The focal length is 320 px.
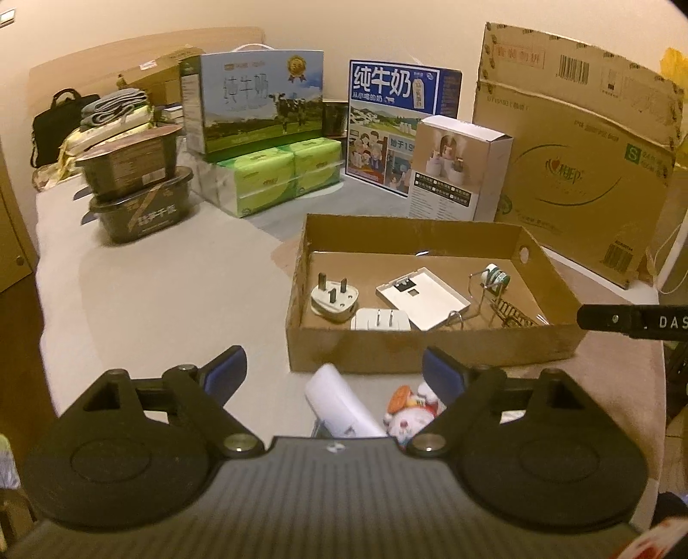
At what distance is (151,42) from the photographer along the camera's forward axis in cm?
106.1

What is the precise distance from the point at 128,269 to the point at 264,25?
5.895 feet

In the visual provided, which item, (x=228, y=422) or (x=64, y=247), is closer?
(x=228, y=422)

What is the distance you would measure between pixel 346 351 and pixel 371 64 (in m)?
0.570

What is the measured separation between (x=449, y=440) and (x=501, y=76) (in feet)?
1.992

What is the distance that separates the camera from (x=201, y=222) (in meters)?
0.542

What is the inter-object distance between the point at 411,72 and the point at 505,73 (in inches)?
7.01

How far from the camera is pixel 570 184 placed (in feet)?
1.424

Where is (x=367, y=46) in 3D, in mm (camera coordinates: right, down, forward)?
(137, -999, 1159)

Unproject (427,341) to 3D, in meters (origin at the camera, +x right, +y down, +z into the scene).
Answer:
(0.081, 0.061, 0.270)

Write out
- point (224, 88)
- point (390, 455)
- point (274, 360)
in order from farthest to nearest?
point (224, 88), point (274, 360), point (390, 455)

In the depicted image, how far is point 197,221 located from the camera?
545mm

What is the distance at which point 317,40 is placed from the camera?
4.283 feet

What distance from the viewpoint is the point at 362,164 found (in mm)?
696

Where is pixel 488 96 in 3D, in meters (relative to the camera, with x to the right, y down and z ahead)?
(0.279, -0.323, 0.476)

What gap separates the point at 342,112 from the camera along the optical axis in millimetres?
672

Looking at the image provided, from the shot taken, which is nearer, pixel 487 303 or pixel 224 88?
pixel 487 303

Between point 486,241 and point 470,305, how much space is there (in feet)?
0.422

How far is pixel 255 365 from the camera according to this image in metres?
0.307

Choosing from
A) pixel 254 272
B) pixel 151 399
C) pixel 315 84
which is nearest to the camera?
pixel 151 399

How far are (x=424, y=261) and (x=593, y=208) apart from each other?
13.28 inches

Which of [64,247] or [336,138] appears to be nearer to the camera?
[64,247]

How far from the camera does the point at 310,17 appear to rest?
1248mm
